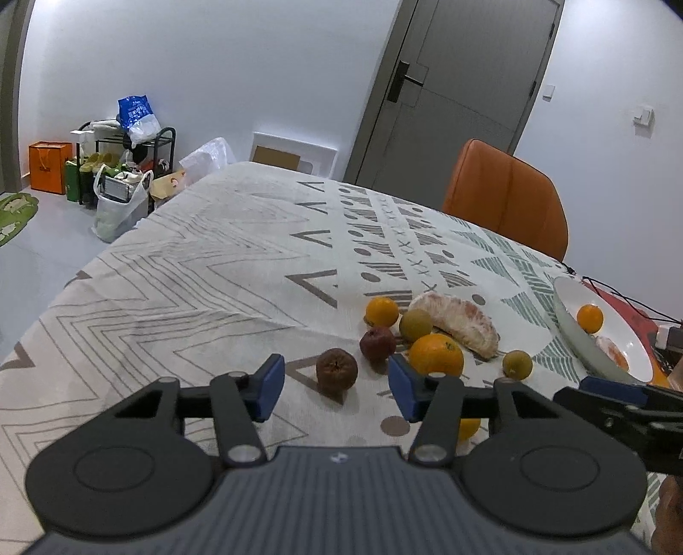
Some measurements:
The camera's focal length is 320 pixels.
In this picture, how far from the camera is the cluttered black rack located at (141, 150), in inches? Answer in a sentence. Seen from the camera, the cluttered black rack located at (141, 150) lies at a depth of 54.9 in.
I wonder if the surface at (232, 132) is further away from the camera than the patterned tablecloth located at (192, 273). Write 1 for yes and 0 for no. 1
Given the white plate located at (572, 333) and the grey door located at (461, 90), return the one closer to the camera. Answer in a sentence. In this photo, of the white plate located at (572, 333) and the grey door located at (461, 90), the one closer to the camera is the white plate.
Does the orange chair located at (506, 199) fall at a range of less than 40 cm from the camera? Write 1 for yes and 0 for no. 0
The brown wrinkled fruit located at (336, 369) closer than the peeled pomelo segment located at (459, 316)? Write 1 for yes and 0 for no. 1
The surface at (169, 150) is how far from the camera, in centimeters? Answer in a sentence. The distance from the camera to the surface at (169, 150) is 151.2 cm.
